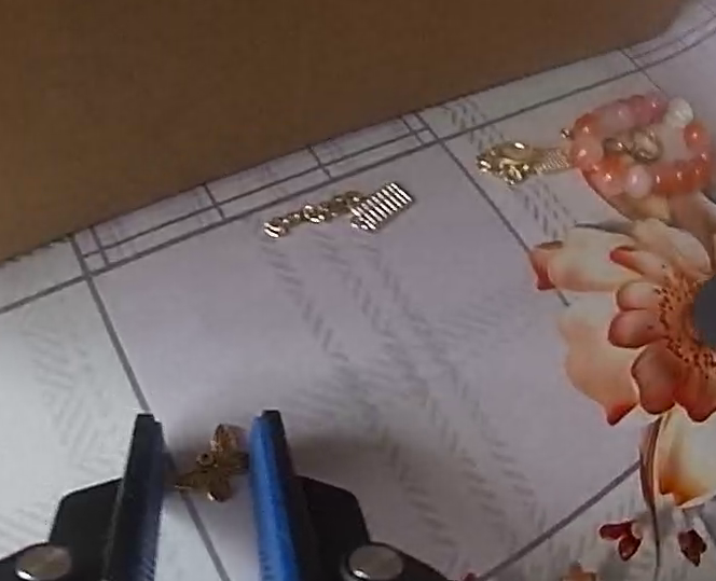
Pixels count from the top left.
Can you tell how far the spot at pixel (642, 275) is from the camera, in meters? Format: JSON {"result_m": 0.167}
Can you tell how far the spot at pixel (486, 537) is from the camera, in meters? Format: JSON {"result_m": 0.127}
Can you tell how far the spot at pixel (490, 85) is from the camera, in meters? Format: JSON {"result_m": 0.189}
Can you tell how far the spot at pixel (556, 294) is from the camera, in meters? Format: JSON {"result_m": 0.159}
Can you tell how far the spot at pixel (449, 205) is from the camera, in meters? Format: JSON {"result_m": 0.167}
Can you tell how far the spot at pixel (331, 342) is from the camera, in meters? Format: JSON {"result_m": 0.142}
